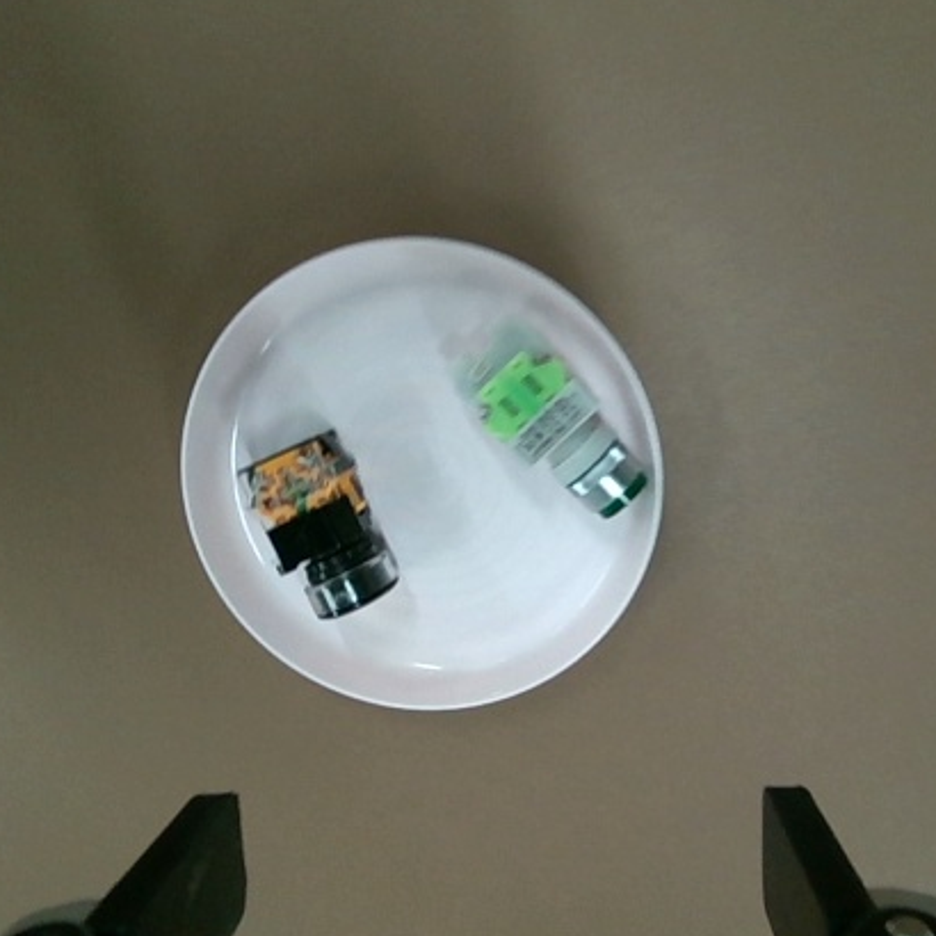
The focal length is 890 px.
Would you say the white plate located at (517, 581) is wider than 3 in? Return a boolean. True
